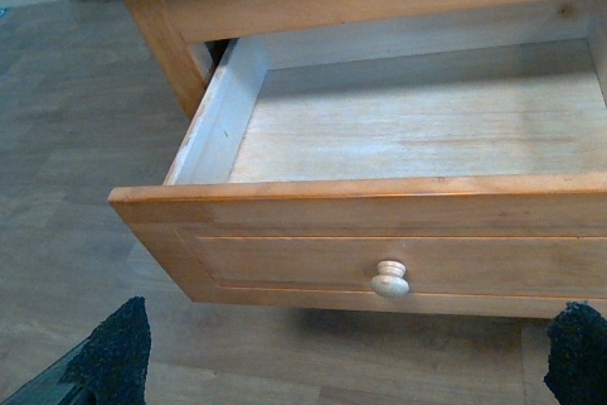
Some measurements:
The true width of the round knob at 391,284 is 2.0 centimeters.
